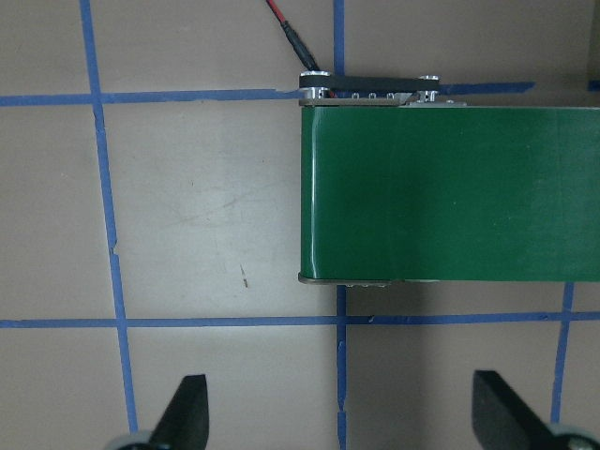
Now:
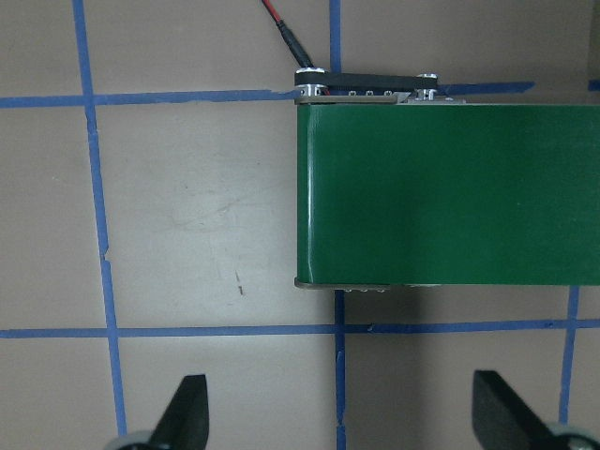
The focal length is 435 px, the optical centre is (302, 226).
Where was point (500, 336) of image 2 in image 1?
[496, 328]
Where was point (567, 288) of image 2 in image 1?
[564, 283]
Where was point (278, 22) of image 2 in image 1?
[283, 22]
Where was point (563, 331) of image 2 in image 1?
[558, 323]
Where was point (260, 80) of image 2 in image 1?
[264, 79]
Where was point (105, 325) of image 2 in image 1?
[114, 316]
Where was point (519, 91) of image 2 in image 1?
[519, 91]
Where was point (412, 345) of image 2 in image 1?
[410, 336]
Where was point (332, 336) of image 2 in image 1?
[334, 326]
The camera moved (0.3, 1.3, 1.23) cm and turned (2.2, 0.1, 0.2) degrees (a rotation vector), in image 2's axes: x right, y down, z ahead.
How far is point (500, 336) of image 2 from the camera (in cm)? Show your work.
Same point in image 1: (496, 328)
Lens distortion: small
Corrected for the turn = (496, 328) rotated by (-2.2, -0.1, -0.2) degrees = (497, 345)
Disparity in y = 345 - 336 = 9 px, too small to triangulate
Estimated depth ~ 45.3 cm
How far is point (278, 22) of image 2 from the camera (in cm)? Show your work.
Same point in image 1: (283, 22)
Lens distortion: small
Corrected for the turn = (283, 22) rotated by (-2.2, -0.1, -0.2) degrees = (282, 42)
Disparity in y = 42 - 22 = 20 px
Pixels from centre = 42 - 226 = -184 px
Depth = (focal length * move down - pixels from centre * move ahead) / disparity = (435 * 1.3 - (-184) * 1.23) / 20 = (565.5 - (-226.32)) / 20 = 791.82 / 20 = 39.6 cm
